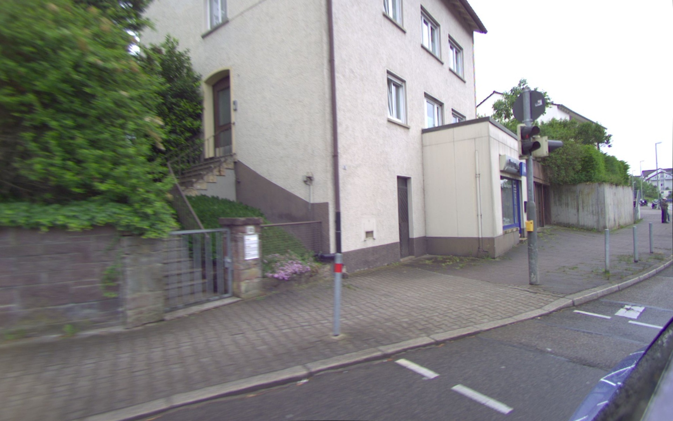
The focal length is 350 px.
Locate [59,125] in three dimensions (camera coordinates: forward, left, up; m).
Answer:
(4.03, 3.15, 0.90)

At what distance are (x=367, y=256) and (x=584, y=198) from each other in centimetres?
1768

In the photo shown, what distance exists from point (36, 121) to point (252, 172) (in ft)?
16.6

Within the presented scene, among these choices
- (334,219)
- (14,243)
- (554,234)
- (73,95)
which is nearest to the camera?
(14,243)

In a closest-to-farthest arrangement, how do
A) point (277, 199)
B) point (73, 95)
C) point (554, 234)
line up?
point (73, 95), point (277, 199), point (554, 234)

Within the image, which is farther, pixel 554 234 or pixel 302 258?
pixel 554 234

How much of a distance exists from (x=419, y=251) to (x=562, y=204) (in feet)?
49.5

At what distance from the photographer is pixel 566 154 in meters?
18.1

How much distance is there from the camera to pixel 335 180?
24.5 feet

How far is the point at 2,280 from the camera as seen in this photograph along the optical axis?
375 cm

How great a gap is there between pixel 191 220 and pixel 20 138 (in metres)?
3.18

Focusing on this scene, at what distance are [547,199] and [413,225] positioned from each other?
14682mm

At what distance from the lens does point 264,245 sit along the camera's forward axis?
22.4 ft

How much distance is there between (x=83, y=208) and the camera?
4.05 m

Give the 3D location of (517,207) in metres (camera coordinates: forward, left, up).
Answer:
(12.80, -6.82, -0.02)

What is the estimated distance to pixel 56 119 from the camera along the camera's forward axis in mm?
4007

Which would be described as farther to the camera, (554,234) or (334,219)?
(554,234)

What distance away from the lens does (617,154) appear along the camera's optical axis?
24.7 meters

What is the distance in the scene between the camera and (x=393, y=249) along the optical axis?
9370 millimetres

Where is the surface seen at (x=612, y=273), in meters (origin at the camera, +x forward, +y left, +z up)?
(7.28, -5.88, -1.34)

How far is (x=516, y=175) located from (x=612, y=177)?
40.5 feet

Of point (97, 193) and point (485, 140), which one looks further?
point (485, 140)

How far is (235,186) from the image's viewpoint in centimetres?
931
